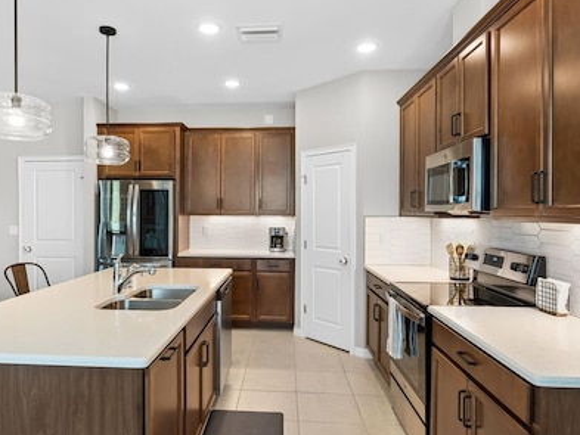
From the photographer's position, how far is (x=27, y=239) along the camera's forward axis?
4.93 meters

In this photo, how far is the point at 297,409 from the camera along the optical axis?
3.01 metres

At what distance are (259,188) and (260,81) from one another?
1.32 metres

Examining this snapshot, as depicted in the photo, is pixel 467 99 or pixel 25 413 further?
pixel 467 99

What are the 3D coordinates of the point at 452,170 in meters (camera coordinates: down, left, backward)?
(-0.28, -0.95, -2.55)

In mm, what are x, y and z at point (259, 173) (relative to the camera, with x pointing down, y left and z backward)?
(-557, 408, -5121)

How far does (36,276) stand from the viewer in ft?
16.1

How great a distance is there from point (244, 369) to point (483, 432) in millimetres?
2365

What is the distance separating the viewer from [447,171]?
267cm

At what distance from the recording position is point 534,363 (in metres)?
1.46

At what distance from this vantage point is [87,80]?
164 inches

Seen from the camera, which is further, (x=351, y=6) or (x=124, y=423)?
(x=351, y=6)

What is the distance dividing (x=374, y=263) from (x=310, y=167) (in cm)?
127

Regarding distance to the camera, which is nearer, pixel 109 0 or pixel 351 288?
pixel 109 0

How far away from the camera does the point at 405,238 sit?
4.13 m

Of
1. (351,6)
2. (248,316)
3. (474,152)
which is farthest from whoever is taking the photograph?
(248,316)

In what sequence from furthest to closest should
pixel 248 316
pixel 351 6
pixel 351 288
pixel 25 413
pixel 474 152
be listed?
1. pixel 248 316
2. pixel 351 288
3. pixel 351 6
4. pixel 474 152
5. pixel 25 413

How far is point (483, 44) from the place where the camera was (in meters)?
2.31

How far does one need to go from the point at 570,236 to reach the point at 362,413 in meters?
1.75

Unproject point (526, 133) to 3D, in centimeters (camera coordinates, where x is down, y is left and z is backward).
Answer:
(-37, -103, -192)

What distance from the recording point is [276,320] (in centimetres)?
492

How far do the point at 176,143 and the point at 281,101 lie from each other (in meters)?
1.40

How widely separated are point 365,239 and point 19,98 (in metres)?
3.08
